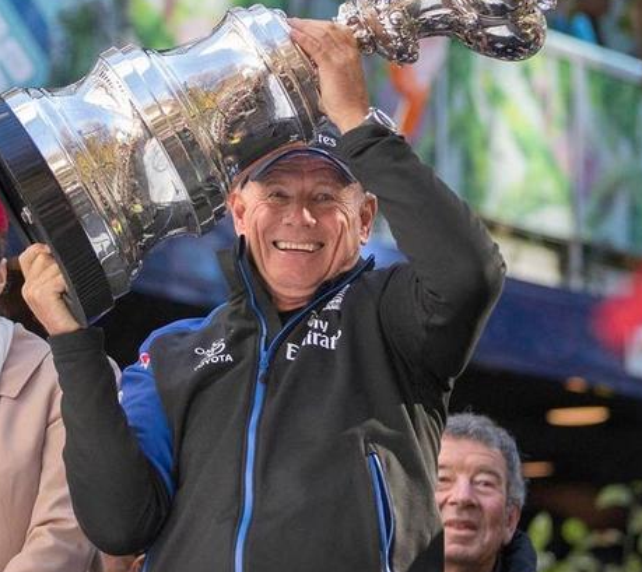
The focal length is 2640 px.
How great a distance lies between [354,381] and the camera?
539 centimetres

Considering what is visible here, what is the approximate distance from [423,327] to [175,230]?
1.76ft

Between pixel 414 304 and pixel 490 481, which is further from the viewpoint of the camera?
pixel 490 481

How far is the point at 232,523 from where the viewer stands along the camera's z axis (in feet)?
17.3

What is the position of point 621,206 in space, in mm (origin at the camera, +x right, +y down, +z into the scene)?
(2343, -619, 20473)

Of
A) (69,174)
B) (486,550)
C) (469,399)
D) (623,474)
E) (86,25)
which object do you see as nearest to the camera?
(69,174)

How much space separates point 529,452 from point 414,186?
16.8 metres

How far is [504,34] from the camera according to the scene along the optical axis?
536cm

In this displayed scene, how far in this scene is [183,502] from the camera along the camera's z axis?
17.8 feet

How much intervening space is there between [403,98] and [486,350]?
1.78m

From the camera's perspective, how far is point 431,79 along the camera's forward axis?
17.5 m

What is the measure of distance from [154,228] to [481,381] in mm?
13091

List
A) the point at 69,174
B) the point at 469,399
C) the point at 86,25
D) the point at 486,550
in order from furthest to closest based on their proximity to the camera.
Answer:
the point at 469,399, the point at 86,25, the point at 486,550, the point at 69,174

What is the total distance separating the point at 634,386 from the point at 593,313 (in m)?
0.94

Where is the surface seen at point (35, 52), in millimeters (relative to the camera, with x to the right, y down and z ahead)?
(-1482, -1213, 13703)

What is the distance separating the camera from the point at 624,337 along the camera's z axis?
59.3 feet

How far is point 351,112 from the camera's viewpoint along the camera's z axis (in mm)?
5310

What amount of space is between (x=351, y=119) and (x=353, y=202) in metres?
0.40

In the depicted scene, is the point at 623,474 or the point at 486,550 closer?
the point at 486,550

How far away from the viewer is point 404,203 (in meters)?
5.20

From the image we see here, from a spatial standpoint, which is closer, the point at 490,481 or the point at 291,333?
the point at 291,333

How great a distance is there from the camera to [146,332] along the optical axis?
1726 cm

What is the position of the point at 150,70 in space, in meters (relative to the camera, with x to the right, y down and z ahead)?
(-0.35, -0.44, 5.33)
